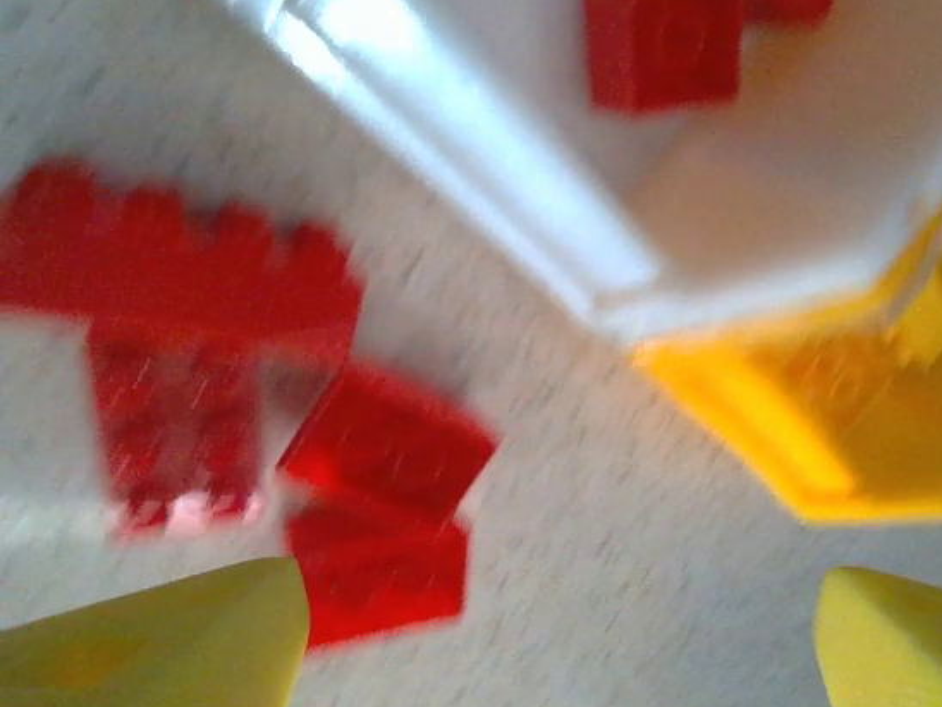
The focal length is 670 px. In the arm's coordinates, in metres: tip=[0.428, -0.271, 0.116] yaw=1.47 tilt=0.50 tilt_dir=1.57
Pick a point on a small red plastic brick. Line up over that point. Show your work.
Small red plastic brick: pixel (662, 23)
Where the gripper would land: (394, 368)
Offset right in the picture ≈ 0.066 m
Offset up in the picture ≈ 0.076 m
Picture right, in the arm's axes = (cos(yaw), sin(yaw)) = (cos(1.47), sin(1.47)) = (0.101, 0.995)
Picture up, in the arm's axes = (-sin(yaw), cos(yaw)) = (-0.995, 0.101)
Move = offset right × picture right + offset up × picture up = 0.066 × (0.101, 0.995) + 0.076 × (-0.995, 0.101) = (-0.069, 0.073) m
Target = tip + move = (0.428, -0.271) + (-0.069, 0.073) = (0.359, -0.198) m
Distance to move = √((-0.069)² + 0.073²) = 0.100 m
Lined up before moving (within 0.02 m)? 0.100 ≥ 0.02, so no
